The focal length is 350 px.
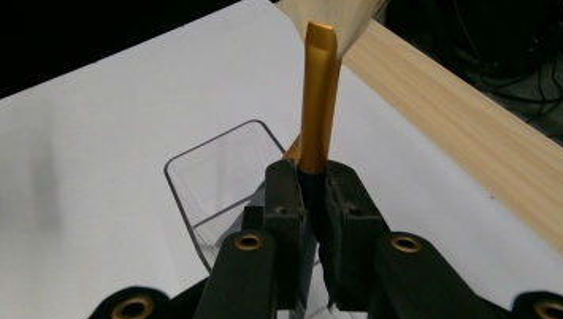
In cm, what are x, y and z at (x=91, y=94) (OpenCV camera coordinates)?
(-22.9, -7.8, 40.7)

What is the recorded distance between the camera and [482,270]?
9.02 inches

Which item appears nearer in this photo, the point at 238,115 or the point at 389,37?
the point at 238,115

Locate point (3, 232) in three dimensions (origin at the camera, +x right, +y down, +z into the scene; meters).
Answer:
(-0.249, 0.066, 0.300)

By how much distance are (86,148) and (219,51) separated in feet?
0.622

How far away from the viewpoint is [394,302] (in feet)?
0.199

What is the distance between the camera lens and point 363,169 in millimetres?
291

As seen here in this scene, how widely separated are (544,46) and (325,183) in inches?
58.31

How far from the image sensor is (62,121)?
383 millimetres

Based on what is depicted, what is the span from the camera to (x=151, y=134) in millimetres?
351

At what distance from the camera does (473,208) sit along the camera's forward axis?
0.256 m

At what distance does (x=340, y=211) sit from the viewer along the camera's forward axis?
0.255 ft

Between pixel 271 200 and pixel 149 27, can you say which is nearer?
pixel 271 200

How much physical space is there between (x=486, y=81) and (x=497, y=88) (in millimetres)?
46

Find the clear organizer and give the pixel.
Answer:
(214, 178)

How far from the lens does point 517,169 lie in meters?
0.296

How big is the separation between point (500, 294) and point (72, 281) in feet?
1.001

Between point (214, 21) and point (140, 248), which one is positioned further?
point (214, 21)
